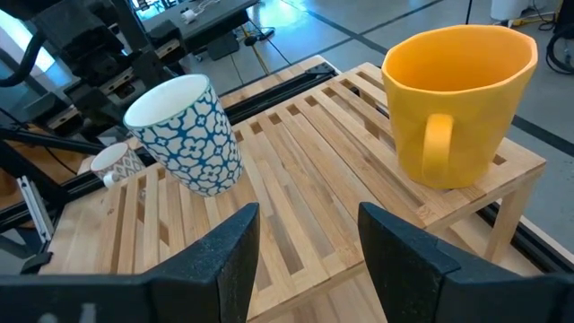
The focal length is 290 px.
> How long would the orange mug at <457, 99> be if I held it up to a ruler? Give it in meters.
0.118 m
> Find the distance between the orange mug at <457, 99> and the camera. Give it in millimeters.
166 mm
